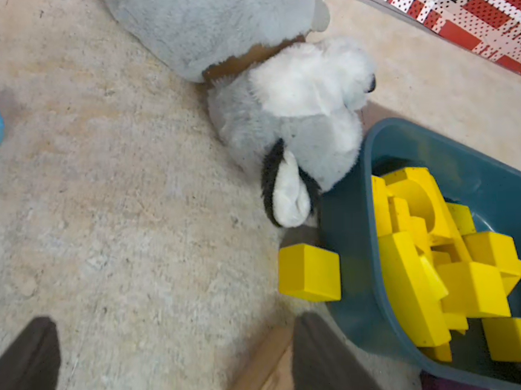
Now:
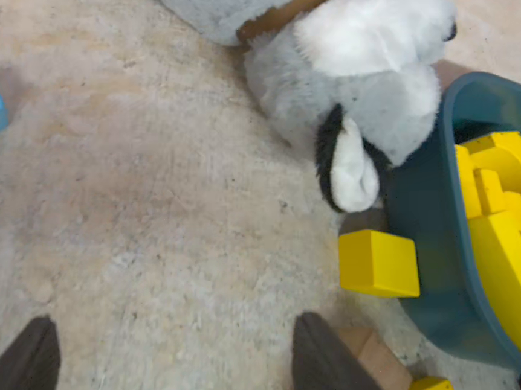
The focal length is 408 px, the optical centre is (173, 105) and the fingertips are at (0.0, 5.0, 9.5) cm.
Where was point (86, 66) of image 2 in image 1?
[72, 93]
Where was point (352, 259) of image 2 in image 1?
[289, 268]
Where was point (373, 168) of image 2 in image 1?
[306, 191]
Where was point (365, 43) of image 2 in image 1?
[303, 92]
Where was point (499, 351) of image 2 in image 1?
[401, 347]
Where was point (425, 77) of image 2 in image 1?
[349, 121]
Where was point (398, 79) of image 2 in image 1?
[327, 122]
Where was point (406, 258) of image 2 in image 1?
[331, 268]
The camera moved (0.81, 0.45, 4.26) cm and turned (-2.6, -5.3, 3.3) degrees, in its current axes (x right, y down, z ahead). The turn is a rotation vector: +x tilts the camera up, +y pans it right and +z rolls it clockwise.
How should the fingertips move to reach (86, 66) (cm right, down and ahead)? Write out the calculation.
Same point in image 1: (72, 93)
Lens distortion: small
Corrected for the turn = (72, 93) rotated by (2.6, 5.3, -3.3) degrees = (110, 79)
Shift in x = 110 - 86 = 24 px
Pixels from centre = 110 - 173 = -63 px
Depth = (focal length * move right - pixels from centre * move ahead) / shift = (408 * 0.81 - (-63) * 4.26) / 24 = (330.48 - (-268.38)) / 24 = 598.86 / 24 = 25.0 cm
Right of the camera ≈ -5.3 cm
Down from the camera ≈ -2.2 cm
Offset = (right, down, depth) - fingertips = (-5.3, -2.2, 25.0) - (0.0, 5.0, 9.5) = (-5.3, -7.2, 15.5) cm
Is that point where the fingertips would close? no
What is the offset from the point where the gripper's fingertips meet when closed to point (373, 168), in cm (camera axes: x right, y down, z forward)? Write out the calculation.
Same point in image 1: (306, 191)
Lens distortion: small
Corrected for the turn = (306, 191) rotated by (2.6, 5.3, -3.3) degrees = (352, 165)
Shift in x = 352 - 373 = -21 px
Pixels from centre = 352 - 173 = 179 px
Depth = (focal length * move right - pixels from centre * move ahead) / shift = (408 * 0.81 - 179 * 4.26) / (-21) = (330.48 - 762.54) / (-21) = -432.06 / (-21) = 20.6 cm
Right of the camera ≈ 10.1 cm
Down from the camera ≈ 3.0 cm
Offset = (right, down, depth) - fingertips = (10.1, 3.0, 20.6) - (0.0, 5.0, 9.5) = (10.1, -2.0, 11.1) cm
Is that point where the fingertips would close? no
